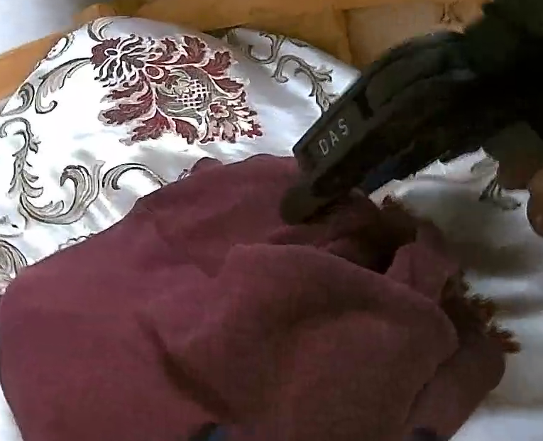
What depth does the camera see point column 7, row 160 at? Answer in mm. 465 mm.
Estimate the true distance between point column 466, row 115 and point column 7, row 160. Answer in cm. 43.3 cm.
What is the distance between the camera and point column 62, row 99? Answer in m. 0.494 m.
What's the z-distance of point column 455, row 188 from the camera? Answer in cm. 28.6 cm.
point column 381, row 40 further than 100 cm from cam No.
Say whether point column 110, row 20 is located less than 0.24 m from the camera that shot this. No.
